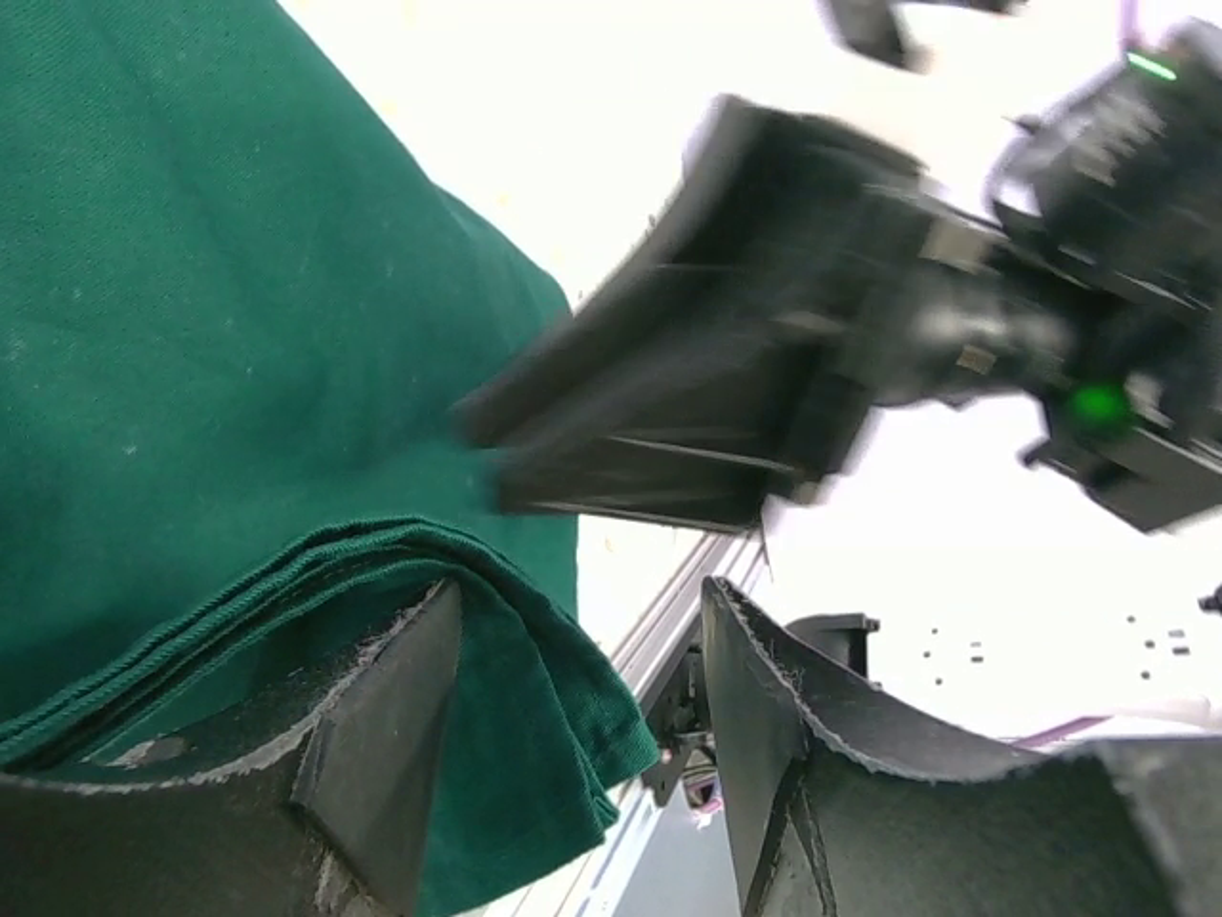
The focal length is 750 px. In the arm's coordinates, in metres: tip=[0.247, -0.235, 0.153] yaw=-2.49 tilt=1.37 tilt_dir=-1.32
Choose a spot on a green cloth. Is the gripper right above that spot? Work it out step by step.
Green cloth: at (252, 306)
Going straight down, the gripper lands at: (538, 590)
Offset right in the image ≈ -0.019 m
Offset up in the image ≈ 0.074 m
Image right, in the arm's axes = (cos(yaw), sin(yaw)) = (cos(-2.49), sin(-2.49)) = (-0.795, -0.606)
Image up, in the arm's axes = (-sin(yaw), cos(yaw)) = (0.606, -0.795)
Move = offset right × image right + offset up × image up = -0.019 × (-0.795, -0.606) + 0.074 × (0.606, -0.795) = (0.060, -0.047) m
Target = tip + move = (0.247, -0.235) + (0.060, -0.047) = (0.307, -0.282) m
Distance to move = √(0.060² + (-0.047)²) = 0.076 m
Lined up (within 0.02 m)? 0.076 ≥ 0.02, so no
